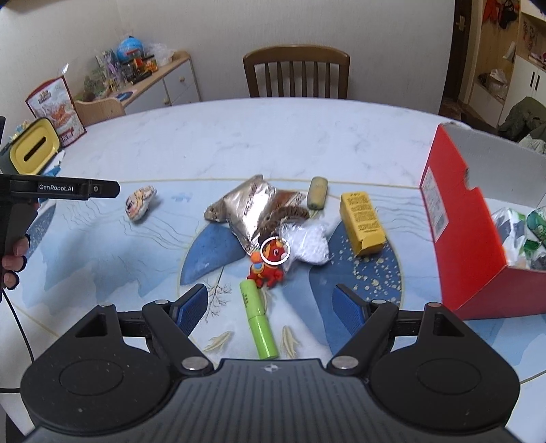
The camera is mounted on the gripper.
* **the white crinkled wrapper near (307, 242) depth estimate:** 258 mm
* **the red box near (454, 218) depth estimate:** 216 mm
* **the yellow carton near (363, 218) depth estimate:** 263 mm
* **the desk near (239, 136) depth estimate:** 450 mm
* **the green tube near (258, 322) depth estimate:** 219 mm
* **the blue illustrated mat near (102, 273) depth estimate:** 286 mm
